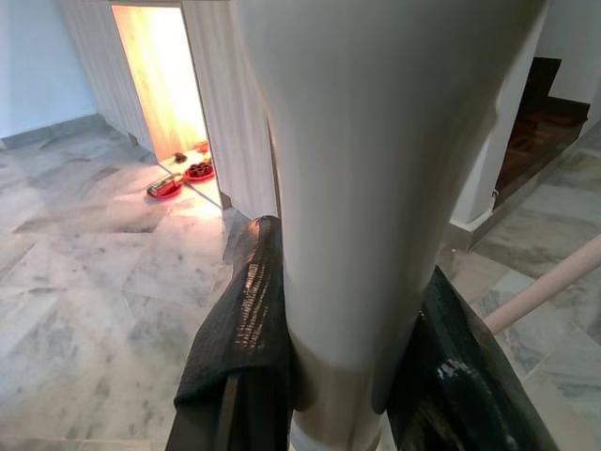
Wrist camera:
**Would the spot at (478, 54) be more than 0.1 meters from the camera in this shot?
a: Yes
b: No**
b

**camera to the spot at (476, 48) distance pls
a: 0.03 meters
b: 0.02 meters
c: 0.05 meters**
c

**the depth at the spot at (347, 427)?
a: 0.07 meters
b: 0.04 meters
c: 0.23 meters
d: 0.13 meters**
a

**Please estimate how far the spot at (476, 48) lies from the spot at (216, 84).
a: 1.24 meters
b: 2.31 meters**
a

